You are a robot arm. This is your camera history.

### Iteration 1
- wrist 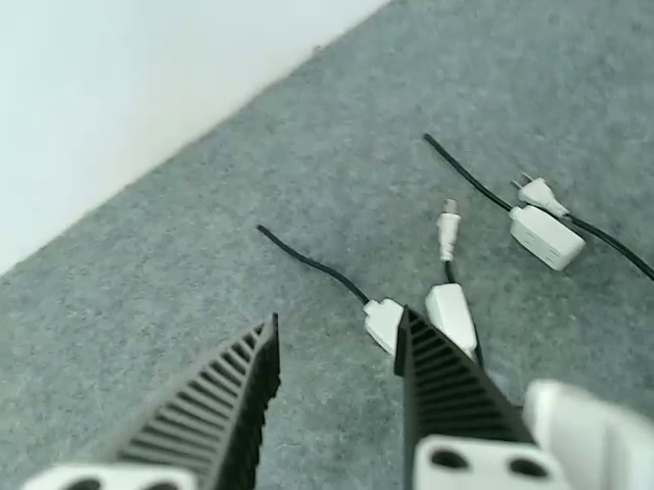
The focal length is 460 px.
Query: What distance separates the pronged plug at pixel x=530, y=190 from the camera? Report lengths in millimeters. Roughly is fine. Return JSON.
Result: {"answer_mm": 398}
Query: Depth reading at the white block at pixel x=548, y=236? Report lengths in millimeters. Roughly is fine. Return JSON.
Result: {"answer_mm": 360}

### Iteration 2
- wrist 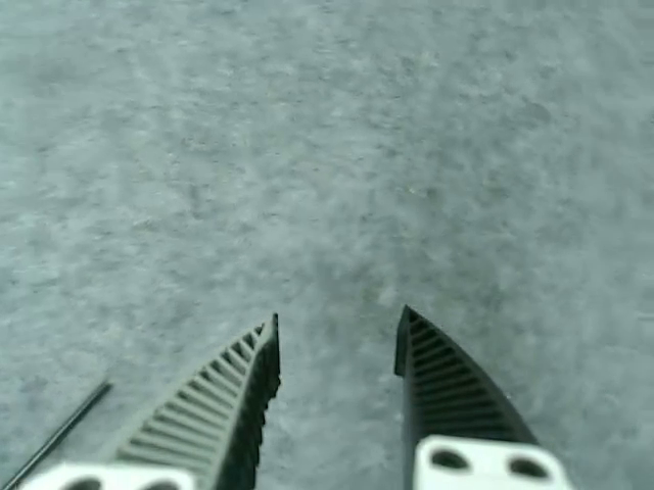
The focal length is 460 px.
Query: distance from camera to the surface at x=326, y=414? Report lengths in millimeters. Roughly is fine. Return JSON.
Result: {"answer_mm": 182}
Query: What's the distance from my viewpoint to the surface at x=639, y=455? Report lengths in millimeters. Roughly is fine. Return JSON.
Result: {"answer_mm": 183}
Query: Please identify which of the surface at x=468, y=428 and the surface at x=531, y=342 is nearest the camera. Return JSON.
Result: {"answer": "surface at x=468, y=428"}

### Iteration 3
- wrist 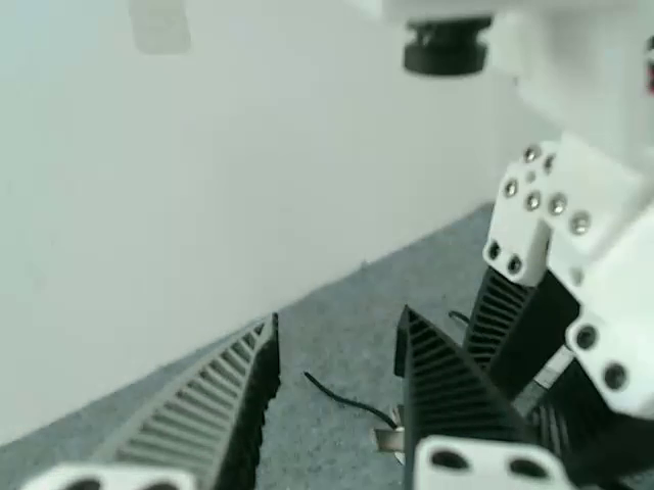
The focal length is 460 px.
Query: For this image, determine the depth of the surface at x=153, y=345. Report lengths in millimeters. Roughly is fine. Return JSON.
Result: {"answer_mm": 531}
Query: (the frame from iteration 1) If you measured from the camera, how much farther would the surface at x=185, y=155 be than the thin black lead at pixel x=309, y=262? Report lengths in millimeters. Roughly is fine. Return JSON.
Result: {"answer_mm": 90}
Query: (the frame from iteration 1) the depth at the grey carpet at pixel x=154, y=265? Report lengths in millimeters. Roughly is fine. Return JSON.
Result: {"answer_mm": 426}
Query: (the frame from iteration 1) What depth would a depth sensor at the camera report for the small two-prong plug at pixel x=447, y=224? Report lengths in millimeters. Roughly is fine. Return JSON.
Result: {"answer_mm": 390}
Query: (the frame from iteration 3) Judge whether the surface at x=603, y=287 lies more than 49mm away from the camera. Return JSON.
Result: {"answer": true}
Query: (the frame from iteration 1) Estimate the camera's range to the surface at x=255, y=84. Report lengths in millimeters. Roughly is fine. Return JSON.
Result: {"answer_mm": 522}
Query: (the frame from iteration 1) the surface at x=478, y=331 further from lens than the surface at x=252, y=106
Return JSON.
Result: {"answer": false}
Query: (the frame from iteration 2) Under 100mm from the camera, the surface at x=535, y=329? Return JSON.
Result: {"answer": false}
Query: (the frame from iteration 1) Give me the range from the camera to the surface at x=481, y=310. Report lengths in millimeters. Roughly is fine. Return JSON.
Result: {"answer_mm": 357}
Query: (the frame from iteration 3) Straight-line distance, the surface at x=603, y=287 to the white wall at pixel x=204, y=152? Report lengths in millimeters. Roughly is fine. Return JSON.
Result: {"answer_mm": 479}
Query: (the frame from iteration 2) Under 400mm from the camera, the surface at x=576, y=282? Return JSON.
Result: {"answer": true}
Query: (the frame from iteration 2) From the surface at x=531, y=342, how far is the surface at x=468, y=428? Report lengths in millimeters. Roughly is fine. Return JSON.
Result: {"answer_mm": 126}
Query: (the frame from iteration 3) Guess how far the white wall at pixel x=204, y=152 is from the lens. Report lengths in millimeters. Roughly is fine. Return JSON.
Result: {"answer_mm": 522}
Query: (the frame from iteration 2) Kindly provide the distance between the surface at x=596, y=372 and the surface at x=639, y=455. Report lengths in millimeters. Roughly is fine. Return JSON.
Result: {"answer_mm": 36}
